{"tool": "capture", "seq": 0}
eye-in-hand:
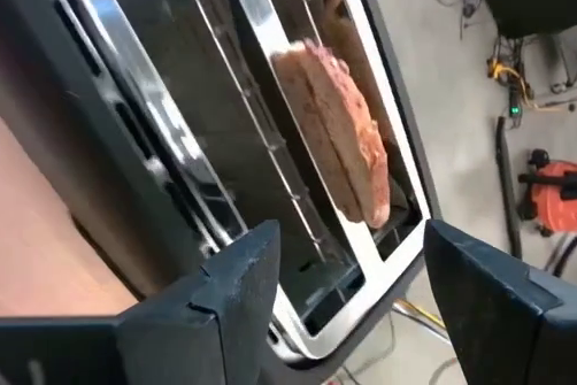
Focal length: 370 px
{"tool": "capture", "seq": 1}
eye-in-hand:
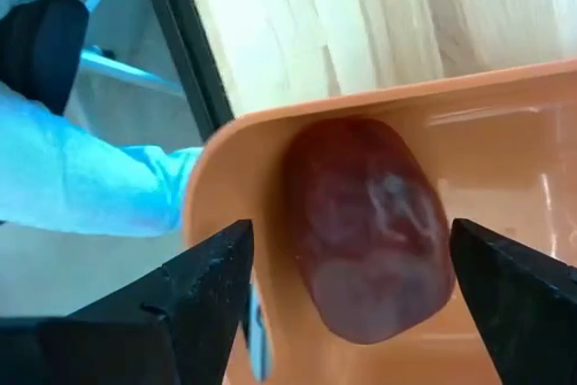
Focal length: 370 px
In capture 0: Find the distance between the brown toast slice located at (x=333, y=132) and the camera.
The camera is 14.1 cm from the brown toast slice located at (x=333, y=132).
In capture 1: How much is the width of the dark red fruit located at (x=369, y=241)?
Roughly 5.3 cm.
